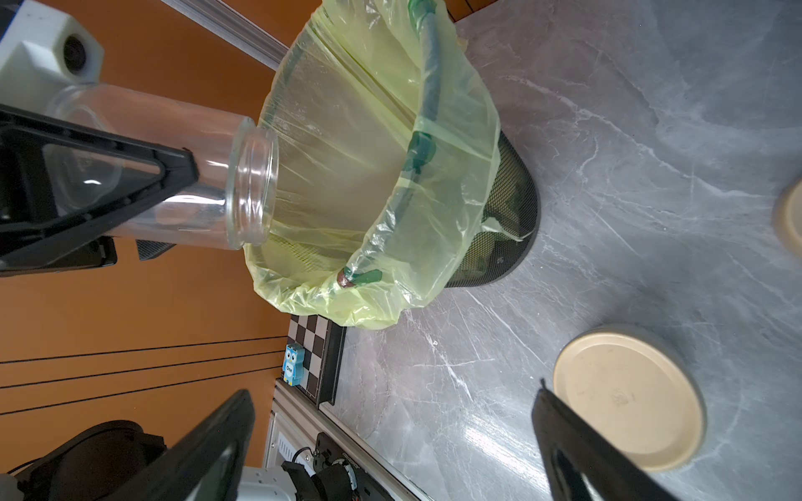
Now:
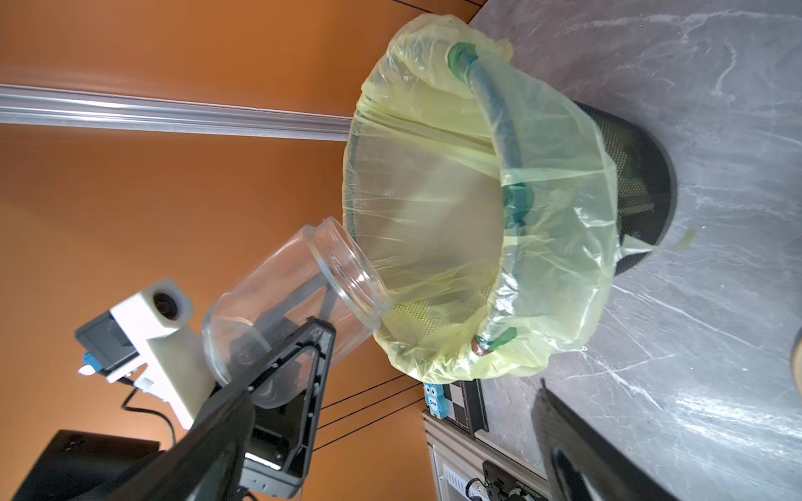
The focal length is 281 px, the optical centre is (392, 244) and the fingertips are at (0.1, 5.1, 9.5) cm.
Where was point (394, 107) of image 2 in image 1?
[347, 38]
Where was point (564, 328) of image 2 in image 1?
[420, 284]
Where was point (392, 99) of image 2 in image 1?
[348, 28]
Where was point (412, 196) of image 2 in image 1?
[334, 142]
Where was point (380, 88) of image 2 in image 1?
[341, 8]
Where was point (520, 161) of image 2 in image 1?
[435, 116]
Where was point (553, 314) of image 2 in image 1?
[415, 265]
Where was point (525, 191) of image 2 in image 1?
[429, 144]
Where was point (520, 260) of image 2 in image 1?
[405, 204]
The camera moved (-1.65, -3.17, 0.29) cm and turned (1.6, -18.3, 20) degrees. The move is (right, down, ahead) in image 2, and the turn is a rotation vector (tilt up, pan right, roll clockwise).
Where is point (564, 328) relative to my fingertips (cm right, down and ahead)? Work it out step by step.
Same point in image 1: (420, 284)
Lens distortion: small
Without the rotation = (420, 284) rotated by (-1.6, 18.3, -20) degrees = (531, 266)
Disparity in y = 266 − 328 = -62 px
Pixels from centre = 266 − 244 = 22 px
Depth = (focal length × move down − pixels from centre × move ahead) ÷ disparity = (281 × (-3.17) − 22 × 0.29) ÷ (-62) = (-890.77 − 6.38) ÷ (-62) = -897.15 ÷ (-62) = 14.5 cm
Right of the camera ≈ 8.9 cm
Down from the camera ≈ 4.0 cm
Offset = (right, down, depth) − fingertips = (8.9, 4.0, 14.5) − (0.1, 5.1, 9.5) = (8.8, -1.1, 5.0) cm
Between the fingers? no
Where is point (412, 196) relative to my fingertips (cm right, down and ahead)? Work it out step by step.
Same point in image 1: (334, 142)
Lens distortion: small, but non-square pixels can throw off triangulation
Estimated depth ≈ 33.6 cm
Right of the camera ≈ 2.4 cm
Down from the camera ≈ -5.4 cm
Offset = (right, down, depth) − fingertips = (2.4, -5.4, 33.6) − (0.1, 5.1, 9.5) = (2.3, -10.5, 24.1) cm
Between the fingers? no
